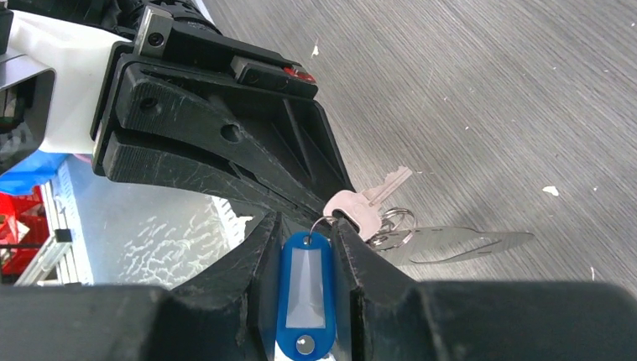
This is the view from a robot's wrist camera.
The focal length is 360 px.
- I'm checking: the blue plastic tag located at (x=303, y=290) further than 79 millimeters from the camera?
- Yes.
- What's the distance to the silvery key located at (x=364, y=205) from the camera position (millimeters)? A rough figure will do.
- Roughly 168 millimeters.
- Compute the depth of the surface at (x=437, y=117) in camera coordinates. (Unit: millimeters) A rough figure will do.
- Roughly 334 millimeters.
- Tell me the distance from the viewpoint to the surface at (x=394, y=38). (Unit: millimeters) A rough figure will do.
- Roughly 366 millimeters.
- Camera-to-surface at (x=206, y=144) range (millimeters)? A rough figure will do.
- Roughly 151 millimeters.
